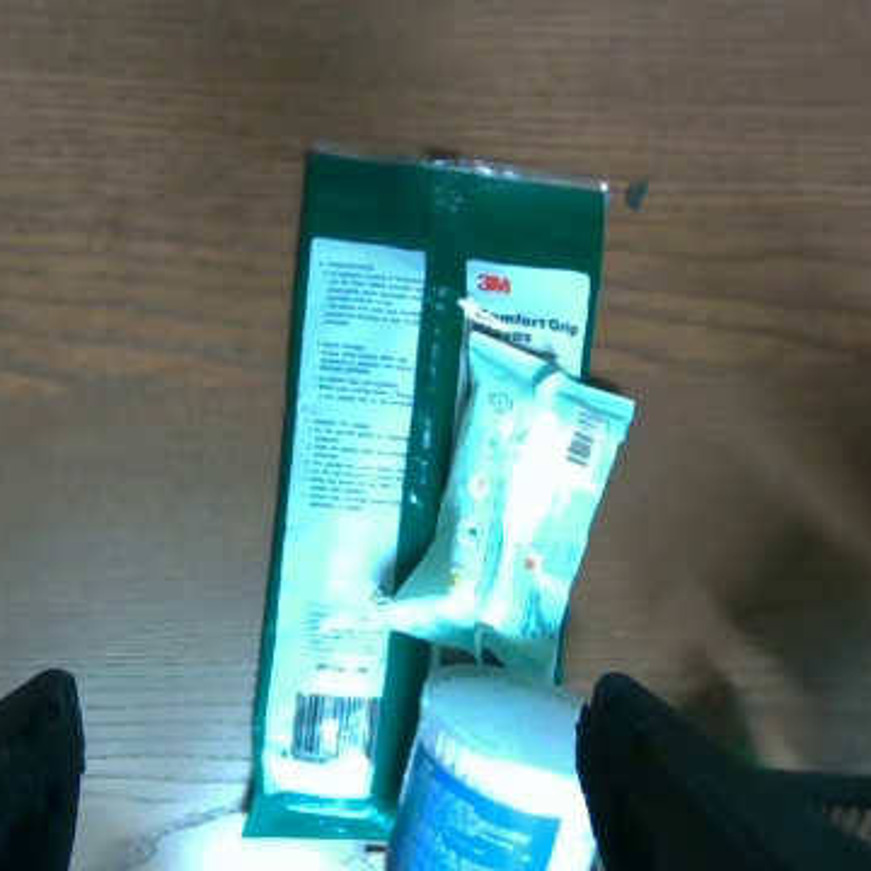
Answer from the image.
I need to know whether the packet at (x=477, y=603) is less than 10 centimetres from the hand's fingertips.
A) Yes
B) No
B) No
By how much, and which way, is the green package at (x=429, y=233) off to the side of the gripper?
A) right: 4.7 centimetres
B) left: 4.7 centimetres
A) right: 4.7 centimetres
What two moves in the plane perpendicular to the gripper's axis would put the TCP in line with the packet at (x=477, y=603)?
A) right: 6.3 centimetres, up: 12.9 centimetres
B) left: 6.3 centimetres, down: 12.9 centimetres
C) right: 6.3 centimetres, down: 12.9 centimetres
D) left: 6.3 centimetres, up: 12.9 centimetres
C) right: 6.3 centimetres, down: 12.9 centimetres
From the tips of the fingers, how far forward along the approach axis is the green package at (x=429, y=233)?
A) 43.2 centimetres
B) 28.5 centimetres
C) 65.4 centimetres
B) 28.5 centimetres
